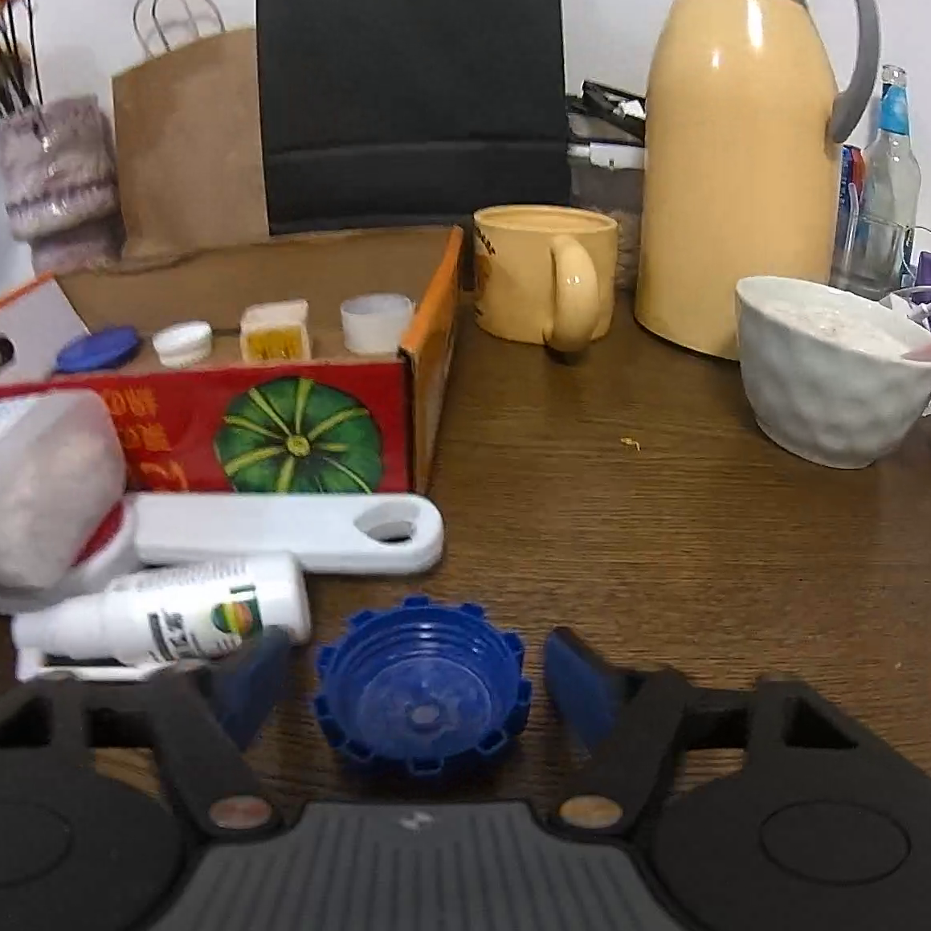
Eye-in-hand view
**If depth is the z coordinate along the optical axis, pointing away from the lens, is the depth of the yellow mug higher than that of the blue cap at column 423, row 690?**
yes

**With two side-by-side cameras at this spot, which would have the smaller pixel offset between views: the blue cap at column 423, row 690 or the yellow mug?**
the yellow mug

